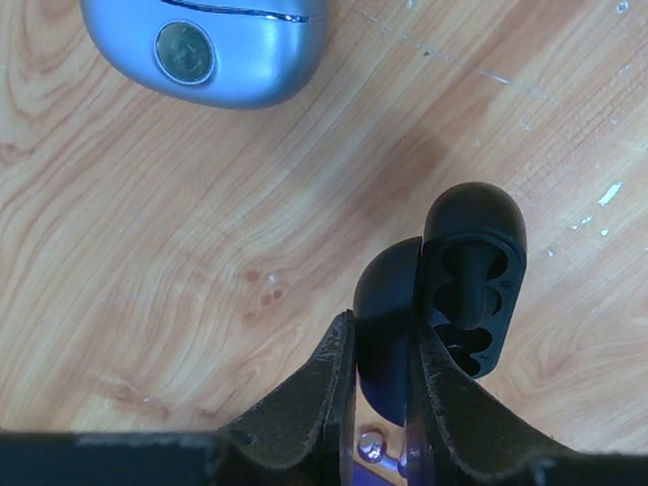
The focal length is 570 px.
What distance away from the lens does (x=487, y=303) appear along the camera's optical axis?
13.1 centimetres

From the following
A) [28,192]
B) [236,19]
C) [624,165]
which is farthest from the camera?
[28,192]

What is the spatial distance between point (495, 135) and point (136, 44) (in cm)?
10.2

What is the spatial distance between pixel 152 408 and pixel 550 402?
0.170 m

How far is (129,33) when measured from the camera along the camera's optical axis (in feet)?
0.498

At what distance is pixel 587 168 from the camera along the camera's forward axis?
0.167m

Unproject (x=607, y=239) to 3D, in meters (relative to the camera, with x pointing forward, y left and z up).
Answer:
(0.176, -0.092, 0.001)

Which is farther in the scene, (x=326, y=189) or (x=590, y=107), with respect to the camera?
(x=326, y=189)

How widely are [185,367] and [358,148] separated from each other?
122 millimetres

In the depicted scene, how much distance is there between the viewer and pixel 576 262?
7.18 inches

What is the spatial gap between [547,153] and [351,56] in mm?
65

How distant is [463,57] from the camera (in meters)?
0.161

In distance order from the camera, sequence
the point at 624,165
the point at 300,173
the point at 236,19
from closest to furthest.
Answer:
the point at 236,19 < the point at 624,165 < the point at 300,173

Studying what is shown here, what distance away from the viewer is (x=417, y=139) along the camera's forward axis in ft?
0.574

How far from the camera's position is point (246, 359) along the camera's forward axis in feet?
0.764

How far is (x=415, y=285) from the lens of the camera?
5.01 inches

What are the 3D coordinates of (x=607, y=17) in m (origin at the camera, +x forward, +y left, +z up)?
(0.147, -0.076, 0.061)

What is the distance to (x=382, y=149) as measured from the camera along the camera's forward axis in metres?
0.179

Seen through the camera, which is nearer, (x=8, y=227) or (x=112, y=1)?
(x=112, y=1)

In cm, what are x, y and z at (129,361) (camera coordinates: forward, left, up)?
(24.7, 8.0, -4.9)

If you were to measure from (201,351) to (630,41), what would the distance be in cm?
18.7
